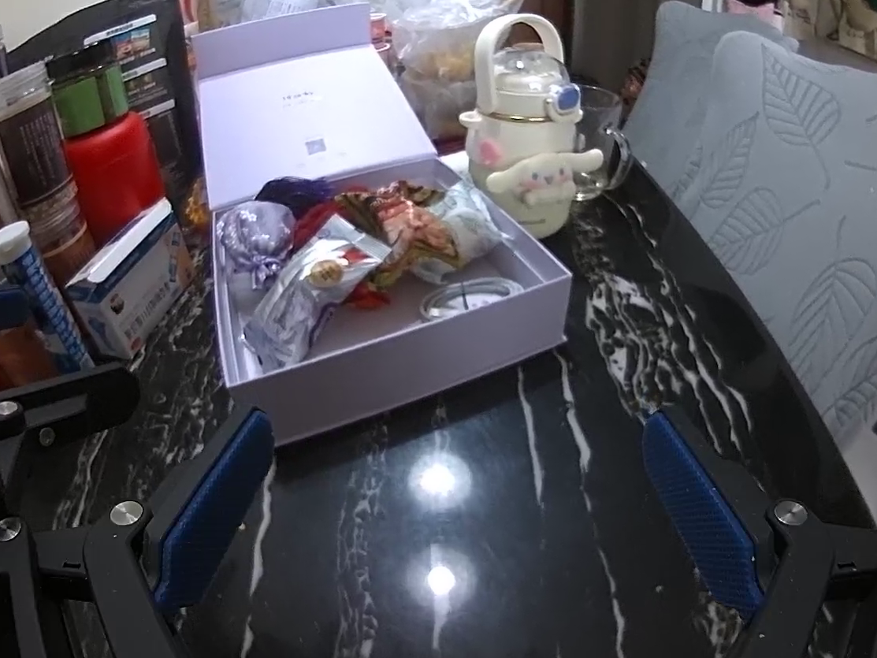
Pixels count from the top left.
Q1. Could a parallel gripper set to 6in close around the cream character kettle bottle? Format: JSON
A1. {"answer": true}

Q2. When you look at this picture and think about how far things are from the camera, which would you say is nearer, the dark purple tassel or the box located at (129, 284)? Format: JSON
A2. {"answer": "box"}

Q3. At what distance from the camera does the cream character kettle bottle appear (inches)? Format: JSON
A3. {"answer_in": 14.5}

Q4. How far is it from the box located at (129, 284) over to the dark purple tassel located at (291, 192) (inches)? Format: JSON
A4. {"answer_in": 6.4}

